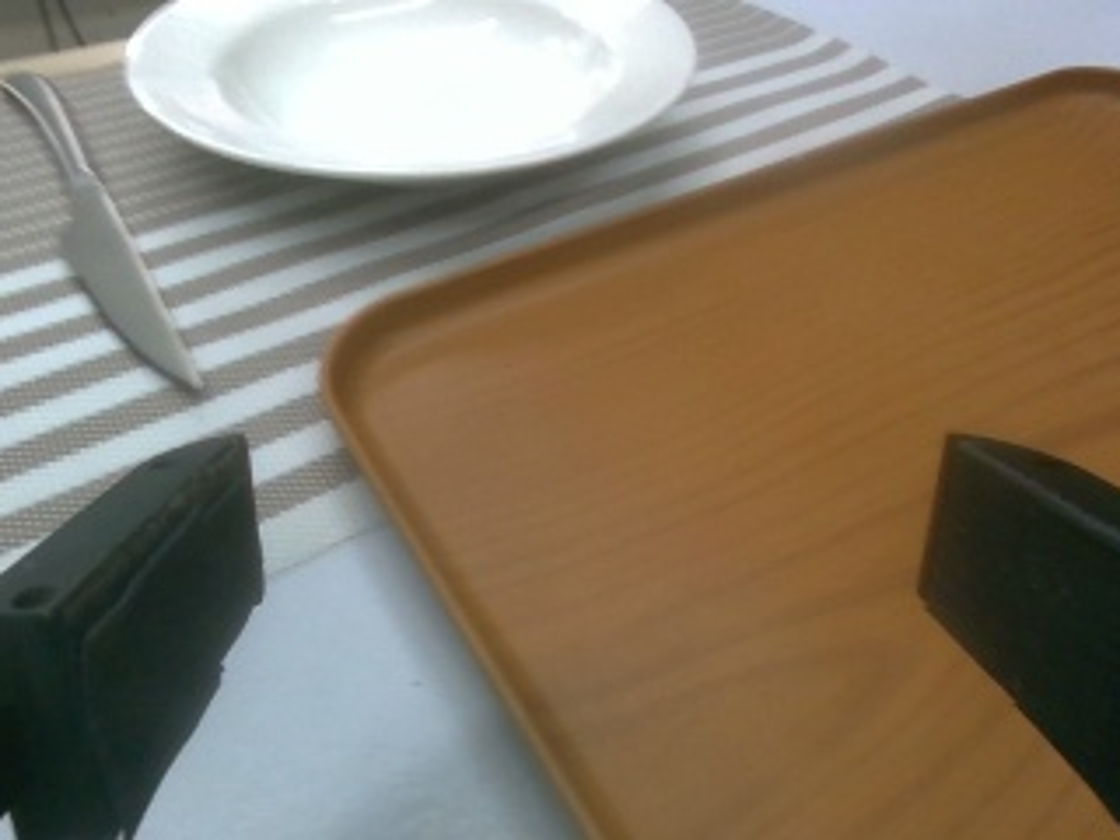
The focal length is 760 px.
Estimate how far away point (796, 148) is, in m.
0.304
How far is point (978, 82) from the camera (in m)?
0.356
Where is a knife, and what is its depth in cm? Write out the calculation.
Pixel: (99, 253)
Edges: (66, 252), (121, 223)
Apparent span = √((121 - 66)² + (252 - 223)²) = 62 px
Actual span ≈ 2.0 cm
Depth = focal length · actual span / apparent span = 760 · 2.0 / 62 = 24.5 cm
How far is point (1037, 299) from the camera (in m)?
0.238
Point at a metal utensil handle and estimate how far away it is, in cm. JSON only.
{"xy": [33, 92], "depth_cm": 31.5}
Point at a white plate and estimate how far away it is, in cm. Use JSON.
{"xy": [351, 89], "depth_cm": 32.1}
